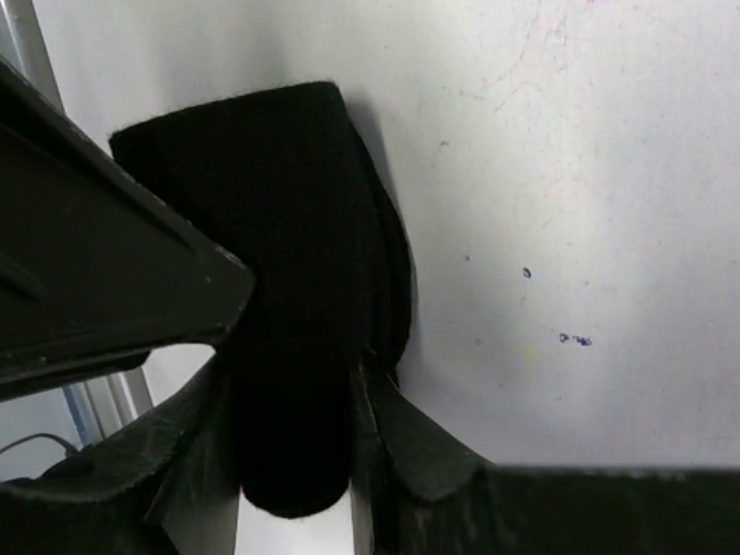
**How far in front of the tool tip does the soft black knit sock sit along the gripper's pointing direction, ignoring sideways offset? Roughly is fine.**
1 centimeter.

